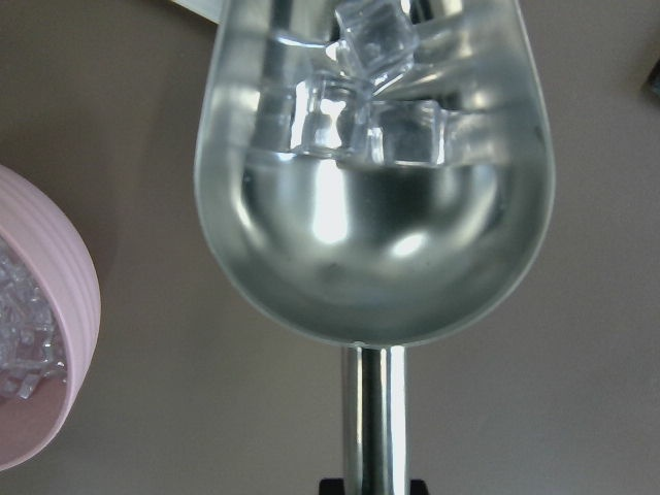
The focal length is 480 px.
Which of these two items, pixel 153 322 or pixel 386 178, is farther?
pixel 153 322

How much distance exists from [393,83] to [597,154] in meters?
0.186

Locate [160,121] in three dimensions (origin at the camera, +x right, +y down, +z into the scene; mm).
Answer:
(-103, -75, 287)

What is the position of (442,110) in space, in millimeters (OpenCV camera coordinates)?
(37, -45, 157)

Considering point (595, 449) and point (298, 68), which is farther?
point (595, 449)

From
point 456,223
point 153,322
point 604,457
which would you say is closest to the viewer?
point 456,223

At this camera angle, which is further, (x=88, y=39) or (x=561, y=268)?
(x=561, y=268)

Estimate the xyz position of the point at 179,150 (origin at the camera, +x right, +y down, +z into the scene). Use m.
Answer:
(-0.093, -0.059, 0.294)

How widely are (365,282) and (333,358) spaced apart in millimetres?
226

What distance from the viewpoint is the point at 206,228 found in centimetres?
14.3

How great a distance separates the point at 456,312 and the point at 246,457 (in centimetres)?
31.4

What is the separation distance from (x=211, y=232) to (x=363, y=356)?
0.061m

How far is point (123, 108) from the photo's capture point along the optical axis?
28.6 centimetres

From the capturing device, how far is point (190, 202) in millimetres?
306

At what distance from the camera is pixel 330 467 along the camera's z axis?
385 mm

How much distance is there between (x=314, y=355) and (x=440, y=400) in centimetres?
10.1

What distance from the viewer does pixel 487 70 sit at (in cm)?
20.2

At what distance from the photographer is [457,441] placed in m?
0.368

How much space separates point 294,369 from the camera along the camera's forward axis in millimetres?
351

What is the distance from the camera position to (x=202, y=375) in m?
0.358

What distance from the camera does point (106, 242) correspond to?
0.321 meters

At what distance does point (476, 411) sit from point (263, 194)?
11.25 inches

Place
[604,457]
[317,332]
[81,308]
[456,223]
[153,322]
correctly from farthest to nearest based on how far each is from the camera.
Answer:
[604,457] → [153,322] → [81,308] → [456,223] → [317,332]
